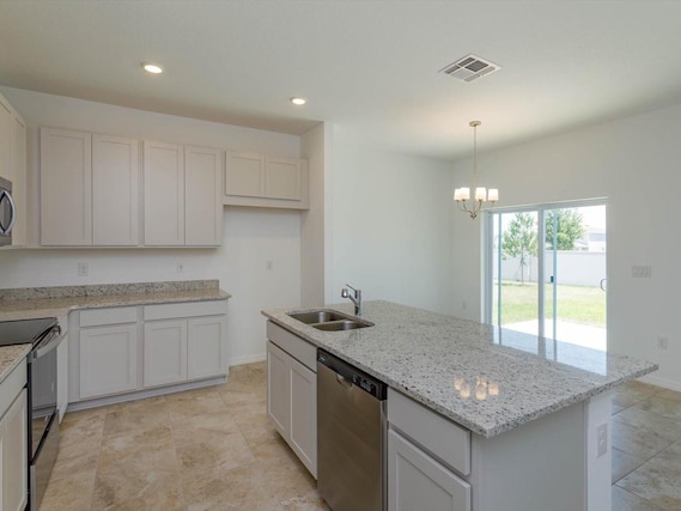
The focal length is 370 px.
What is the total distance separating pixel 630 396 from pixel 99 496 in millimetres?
4196

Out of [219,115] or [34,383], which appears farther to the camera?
[219,115]

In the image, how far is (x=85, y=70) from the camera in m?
3.00

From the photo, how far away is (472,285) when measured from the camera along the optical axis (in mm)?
5640

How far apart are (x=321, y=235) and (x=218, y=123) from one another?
170cm

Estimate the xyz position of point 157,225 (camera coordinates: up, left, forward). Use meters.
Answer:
(0.29, 1.76, 3.69)

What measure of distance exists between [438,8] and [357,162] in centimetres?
296

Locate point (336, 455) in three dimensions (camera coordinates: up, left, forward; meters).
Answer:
(-0.99, 0.01, 1.85)

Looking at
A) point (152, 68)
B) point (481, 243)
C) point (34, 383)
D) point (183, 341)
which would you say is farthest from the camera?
point (481, 243)

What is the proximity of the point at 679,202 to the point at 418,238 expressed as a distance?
9.86 feet

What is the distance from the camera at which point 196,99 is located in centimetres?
356

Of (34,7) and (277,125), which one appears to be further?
(277,125)

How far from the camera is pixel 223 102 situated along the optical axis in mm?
3620

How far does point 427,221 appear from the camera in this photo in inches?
226

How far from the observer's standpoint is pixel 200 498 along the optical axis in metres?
2.14

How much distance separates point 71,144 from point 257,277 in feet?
7.13

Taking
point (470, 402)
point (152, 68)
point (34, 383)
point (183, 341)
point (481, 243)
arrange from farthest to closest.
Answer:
point (481, 243), point (183, 341), point (152, 68), point (34, 383), point (470, 402)

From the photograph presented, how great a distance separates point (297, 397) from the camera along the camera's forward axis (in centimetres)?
230

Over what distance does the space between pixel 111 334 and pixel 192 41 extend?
7.99ft

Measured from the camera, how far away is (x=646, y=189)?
12.1 ft

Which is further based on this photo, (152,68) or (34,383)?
(152,68)

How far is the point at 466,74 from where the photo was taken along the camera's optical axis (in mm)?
2932

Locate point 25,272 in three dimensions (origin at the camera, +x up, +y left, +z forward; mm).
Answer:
(-149, 2787, 3446)
